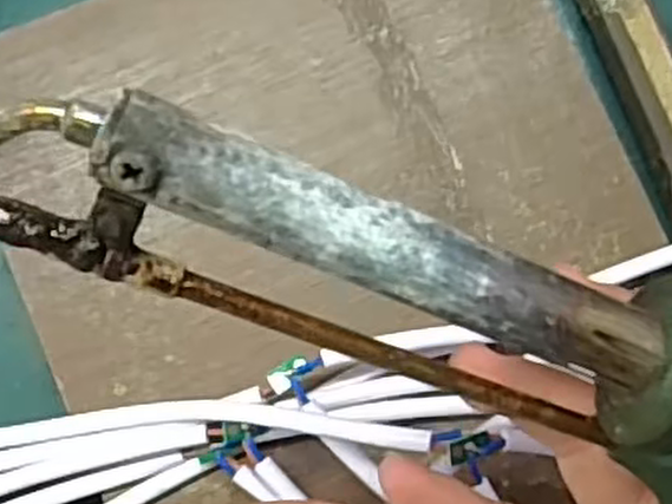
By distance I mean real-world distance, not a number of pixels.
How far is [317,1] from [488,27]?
0.060 m

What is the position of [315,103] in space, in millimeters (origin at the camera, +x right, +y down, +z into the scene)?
(-6, -50, 301)

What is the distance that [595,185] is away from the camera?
0.300m

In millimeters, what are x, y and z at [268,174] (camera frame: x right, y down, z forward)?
(-8, -10, 114)

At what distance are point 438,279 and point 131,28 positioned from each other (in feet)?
0.706

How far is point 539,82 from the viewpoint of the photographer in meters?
0.303

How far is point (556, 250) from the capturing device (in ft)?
0.975

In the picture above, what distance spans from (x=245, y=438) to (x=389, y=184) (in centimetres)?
9.4

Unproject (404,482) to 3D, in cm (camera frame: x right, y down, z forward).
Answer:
(1.8, 6.0, 23.4)

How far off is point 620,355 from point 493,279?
0.023 meters

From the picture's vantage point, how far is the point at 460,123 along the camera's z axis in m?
0.301

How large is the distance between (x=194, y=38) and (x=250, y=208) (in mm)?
202

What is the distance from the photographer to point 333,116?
0.984 feet

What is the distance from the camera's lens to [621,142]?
0.312 m

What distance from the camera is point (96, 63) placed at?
300 millimetres

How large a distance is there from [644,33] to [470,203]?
0.083m

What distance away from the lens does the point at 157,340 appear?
0.960ft

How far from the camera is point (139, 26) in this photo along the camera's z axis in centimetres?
30.3
